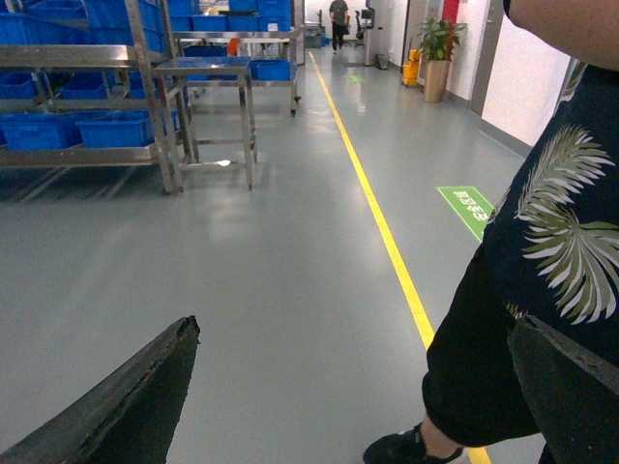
In this picture, how far from the camera is the surface at (x=531, y=230)? Answer in cm.
Answer: 41.7
Is the surface at (x=454, y=204) less than 500 cm from the camera?
Answer: Yes.
depth from camera for the surface at (x=565, y=375)
Answer in cm.
Answer: 8.1
Less than 70 cm between the lens and the surface at (x=536, y=202)?
Answer: Yes.
i need the depth for the surface at (x=515, y=275)
Answer in cm.
Answer: 45.5
If I'm looking through this camera, how far away is the surface at (x=512, y=288)? Answer in cm.
Answer: 46.6
Work out how far the surface at (x=523, y=221) is from the camera's viewpoint. Answer in cm.
Answer: 43.2
